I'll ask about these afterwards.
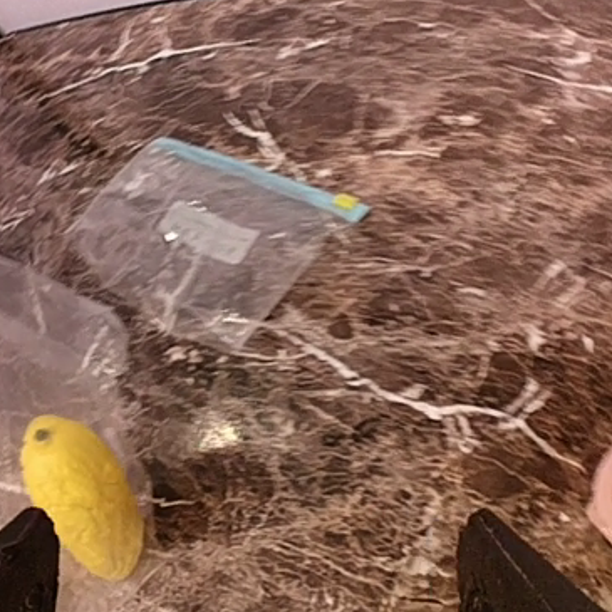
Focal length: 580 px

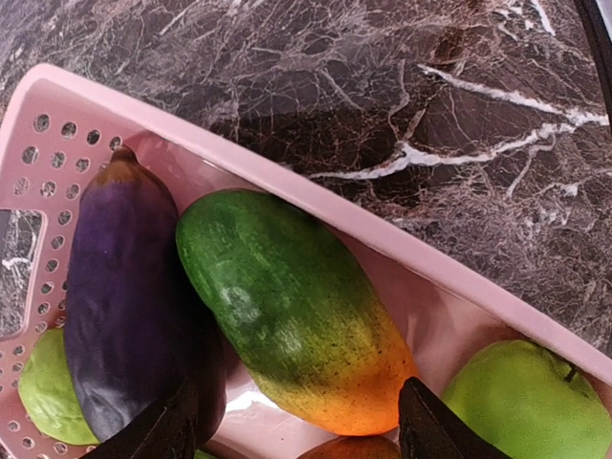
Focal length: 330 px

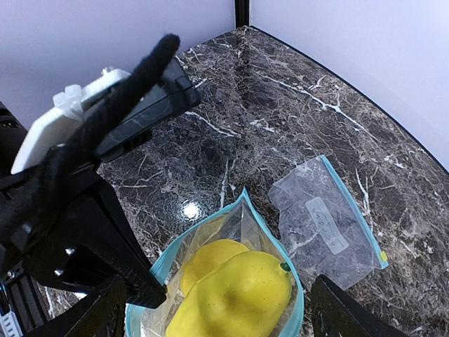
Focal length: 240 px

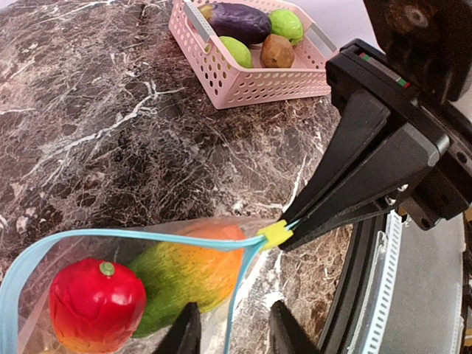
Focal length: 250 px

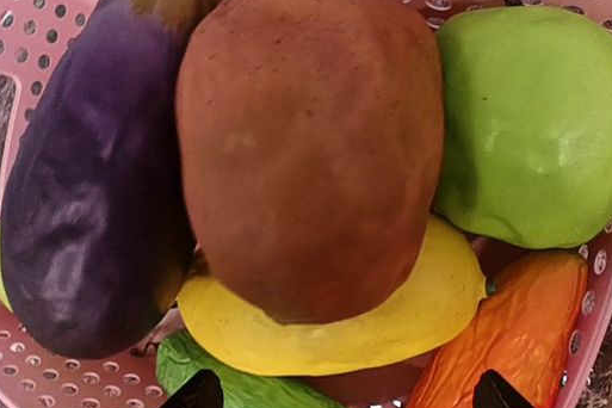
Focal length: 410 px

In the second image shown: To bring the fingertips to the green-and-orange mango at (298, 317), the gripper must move 0.00 m left, 0.02 m up and 0.02 m forward.
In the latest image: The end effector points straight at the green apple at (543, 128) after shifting 0.05 m right and 0.06 m up.
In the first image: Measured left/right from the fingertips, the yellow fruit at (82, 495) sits 0.08 m left.
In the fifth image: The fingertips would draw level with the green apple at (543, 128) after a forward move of 0.03 m.
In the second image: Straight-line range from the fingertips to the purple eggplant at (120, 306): 0.07 m.
